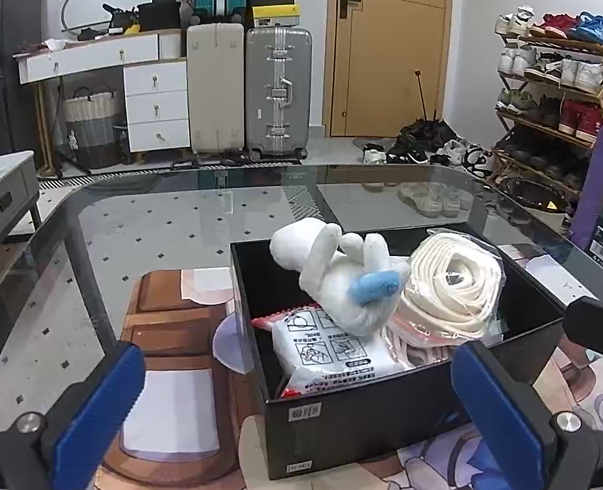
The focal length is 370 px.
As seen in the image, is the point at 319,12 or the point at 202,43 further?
the point at 319,12

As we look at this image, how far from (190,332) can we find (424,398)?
0.170 metres

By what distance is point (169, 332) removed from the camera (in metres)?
0.251

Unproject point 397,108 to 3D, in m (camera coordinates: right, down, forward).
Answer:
(0.700, -0.993, 2.484)

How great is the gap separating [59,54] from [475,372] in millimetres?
2150

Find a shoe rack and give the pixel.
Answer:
(558, 91)

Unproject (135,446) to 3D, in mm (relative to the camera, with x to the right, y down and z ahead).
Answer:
(-92, 113, 168)

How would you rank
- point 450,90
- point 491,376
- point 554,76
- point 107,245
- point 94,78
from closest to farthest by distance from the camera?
point 491,376 → point 107,245 → point 554,76 → point 94,78 → point 450,90

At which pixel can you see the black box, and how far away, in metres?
(396, 413), 0.153 metres

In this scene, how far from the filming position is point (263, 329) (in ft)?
0.589

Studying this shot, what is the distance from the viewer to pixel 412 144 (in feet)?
6.736

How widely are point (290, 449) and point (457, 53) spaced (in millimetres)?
2873

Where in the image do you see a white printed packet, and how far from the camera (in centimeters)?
(332, 353), 15.6 centimeters

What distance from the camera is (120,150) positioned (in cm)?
187.2

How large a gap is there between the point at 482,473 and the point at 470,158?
2.133 meters

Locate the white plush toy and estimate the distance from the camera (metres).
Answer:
(343,275), 0.172 metres

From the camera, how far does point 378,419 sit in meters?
0.150

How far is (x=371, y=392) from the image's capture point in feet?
0.448

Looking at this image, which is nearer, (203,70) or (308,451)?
(308,451)

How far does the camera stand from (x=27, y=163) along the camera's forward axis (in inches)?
37.86

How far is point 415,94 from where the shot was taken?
2.453 m
